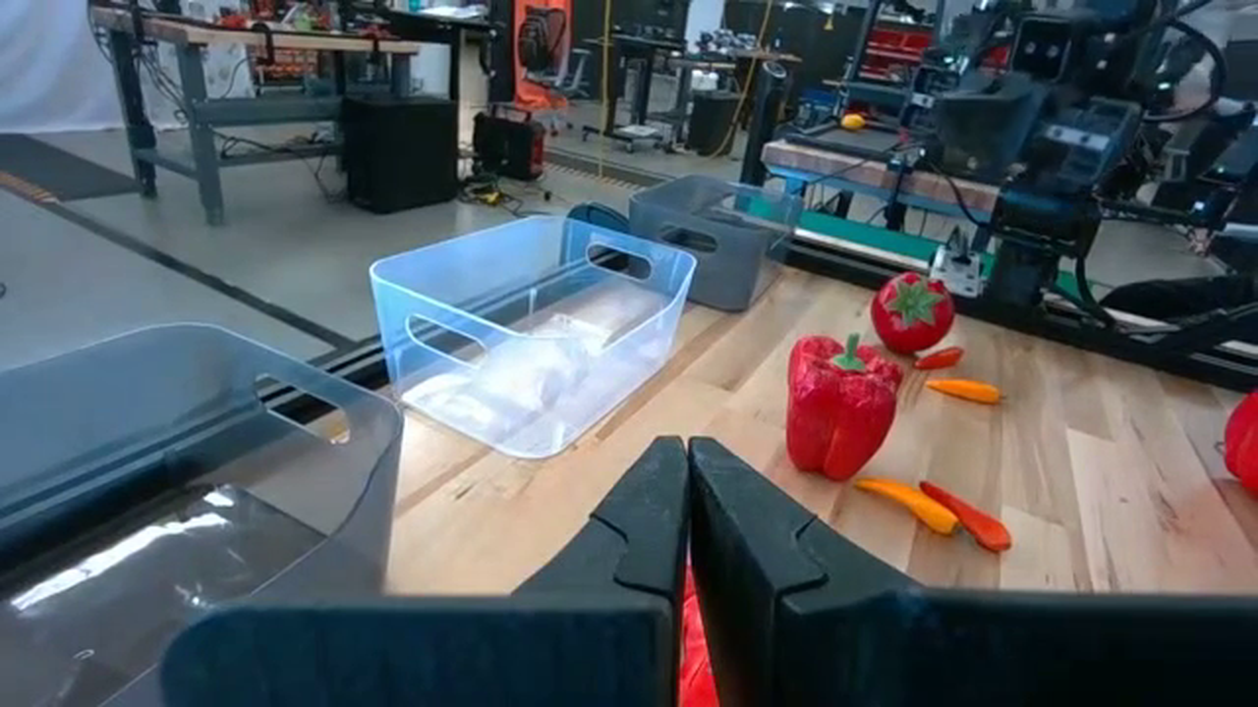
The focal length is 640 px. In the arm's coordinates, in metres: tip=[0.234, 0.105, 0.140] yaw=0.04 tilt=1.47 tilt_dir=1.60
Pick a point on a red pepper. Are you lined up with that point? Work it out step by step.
Red pepper: pixel (846, 381)
Spot straight below the gripper: below the picture
Offset right in the picture ≈ 0.116 m
Offset up in the picture ≈ 0.218 m
Picture right, in the arm's axes = (cos(yaw), sin(yaw)) = (cos(0.04), sin(0.04)) = (0.999, 0.040)
Picture up, in the arm's axes = (-sin(yaw), cos(yaw)) = (-0.040, 0.999)
Move = offset right × picture right + offset up × picture up = 0.116 × (0.999, 0.040) + 0.218 × (-0.040, 0.999) = (0.107, 0.222) m
Target = tip + move = (0.234, 0.105) + (0.107, 0.222) = (0.341, 0.327) m
Length of the move = √(0.107² + 0.222²) = 0.246 m
Lined up (within 0.02 m)? 0.246 ≥ 0.02, so no
